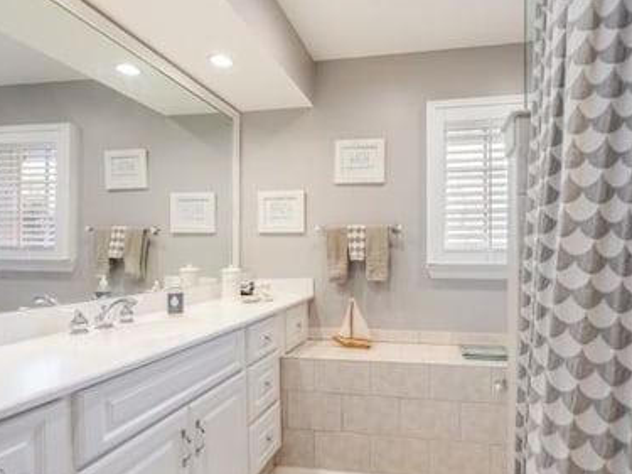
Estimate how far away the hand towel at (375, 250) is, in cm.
253.1
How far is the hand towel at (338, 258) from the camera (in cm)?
258.0
